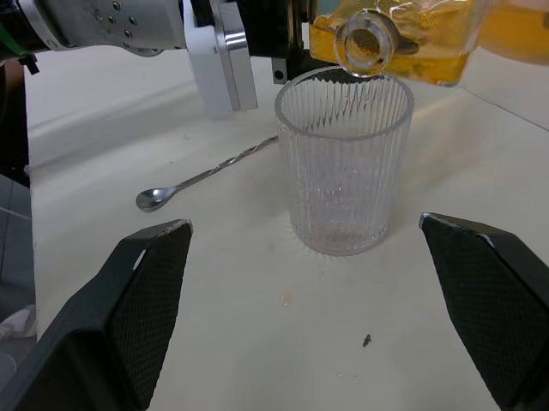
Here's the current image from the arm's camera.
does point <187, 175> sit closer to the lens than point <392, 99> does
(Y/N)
N
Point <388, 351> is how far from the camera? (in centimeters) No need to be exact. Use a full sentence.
The distance from the camera to point <388, 351> is 17 centimetres.
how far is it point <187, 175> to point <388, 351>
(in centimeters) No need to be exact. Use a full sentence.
Between point <187, 175> and point <388, 351>, the distance is 20 centimetres.
